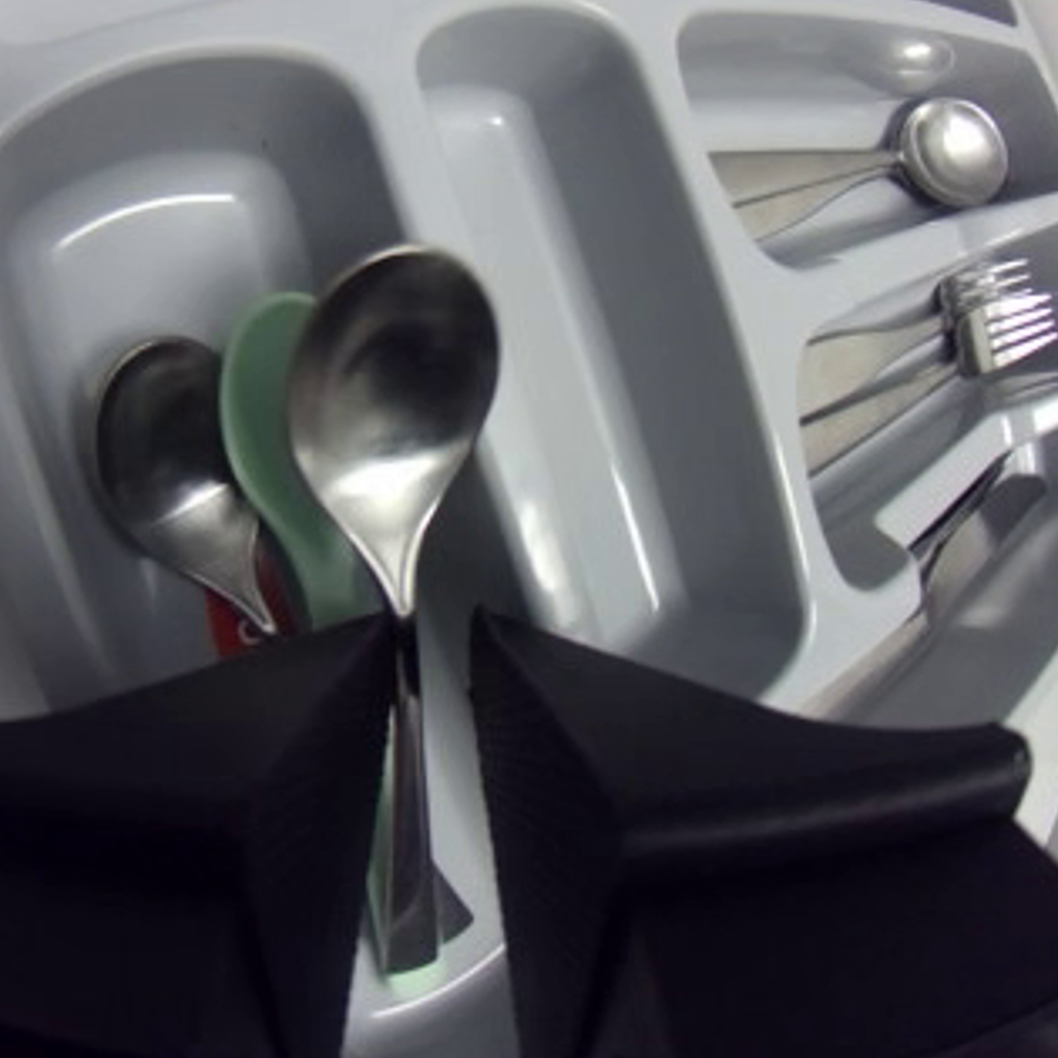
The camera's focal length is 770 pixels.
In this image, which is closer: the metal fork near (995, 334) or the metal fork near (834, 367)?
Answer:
the metal fork near (834, 367)
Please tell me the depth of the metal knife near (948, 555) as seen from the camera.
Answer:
roughly 21.4 centimetres
